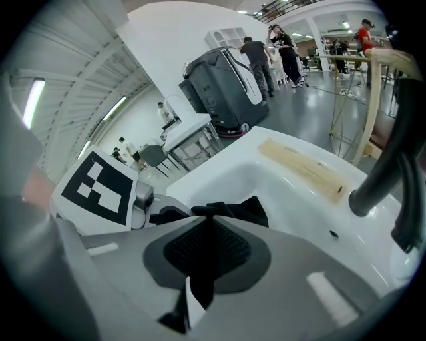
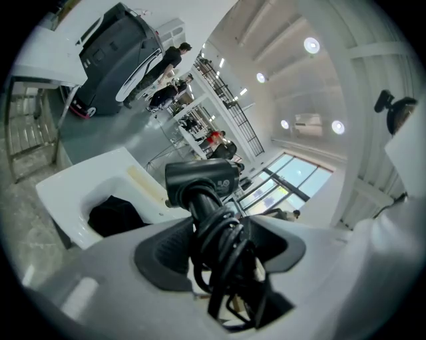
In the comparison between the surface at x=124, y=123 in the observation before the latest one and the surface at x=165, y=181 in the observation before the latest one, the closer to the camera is the surface at x=165, y=181 in the observation before the latest one.
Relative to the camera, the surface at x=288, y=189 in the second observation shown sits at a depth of 424 centimeters.
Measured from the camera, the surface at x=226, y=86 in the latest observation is 496 centimeters away.
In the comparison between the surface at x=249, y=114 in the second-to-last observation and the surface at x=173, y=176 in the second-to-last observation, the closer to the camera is the surface at x=249, y=114 in the second-to-last observation.
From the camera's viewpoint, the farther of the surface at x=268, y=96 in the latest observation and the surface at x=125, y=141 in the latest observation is the surface at x=268, y=96 in the latest observation.
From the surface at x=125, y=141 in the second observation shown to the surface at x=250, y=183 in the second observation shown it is 569 centimeters.
